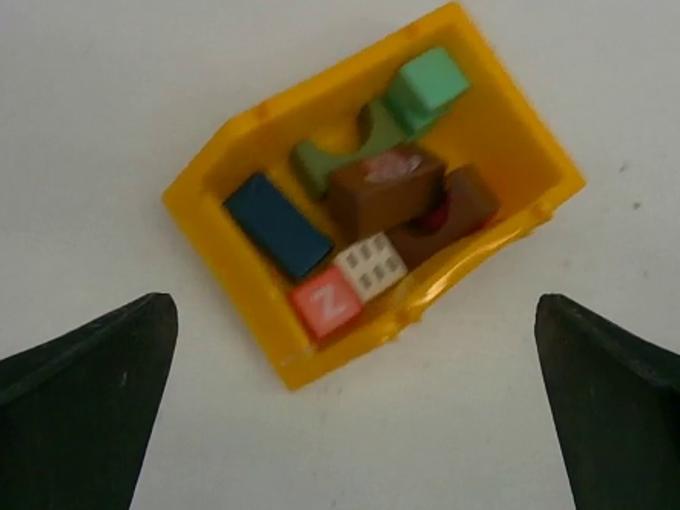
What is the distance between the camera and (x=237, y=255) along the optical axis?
0.958 feet

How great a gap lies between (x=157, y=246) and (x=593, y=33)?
33.2 centimetres

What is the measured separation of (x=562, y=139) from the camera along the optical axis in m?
0.394

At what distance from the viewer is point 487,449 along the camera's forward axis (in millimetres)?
347

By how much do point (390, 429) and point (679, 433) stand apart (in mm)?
275

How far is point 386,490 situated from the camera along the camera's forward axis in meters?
0.333

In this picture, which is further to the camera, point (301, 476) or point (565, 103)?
point (565, 103)

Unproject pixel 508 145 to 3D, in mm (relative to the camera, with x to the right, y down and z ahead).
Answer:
(92, -60, 318)

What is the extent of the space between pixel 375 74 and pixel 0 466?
0.833 feet

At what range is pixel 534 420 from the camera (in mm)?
357

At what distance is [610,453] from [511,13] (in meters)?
0.374

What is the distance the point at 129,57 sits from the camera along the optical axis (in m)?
0.351

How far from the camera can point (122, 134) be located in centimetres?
34.2

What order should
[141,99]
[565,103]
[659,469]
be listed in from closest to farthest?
[659,469] < [141,99] < [565,103]

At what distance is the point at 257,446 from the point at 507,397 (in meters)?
0.148

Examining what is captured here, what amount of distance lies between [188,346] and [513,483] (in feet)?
0.664

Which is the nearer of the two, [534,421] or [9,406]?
[9,406]

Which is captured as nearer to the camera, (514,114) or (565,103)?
(514,114)

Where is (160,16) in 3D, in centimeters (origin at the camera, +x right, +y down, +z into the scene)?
(-10.7, -14.3, 35.9)

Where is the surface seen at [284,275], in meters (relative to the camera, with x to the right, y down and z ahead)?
(-0.030, 0.011, 0.330)

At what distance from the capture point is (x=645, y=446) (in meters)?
0.085

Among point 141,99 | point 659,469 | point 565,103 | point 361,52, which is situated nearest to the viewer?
point 659,469

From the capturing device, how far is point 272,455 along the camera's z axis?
325 millimetres
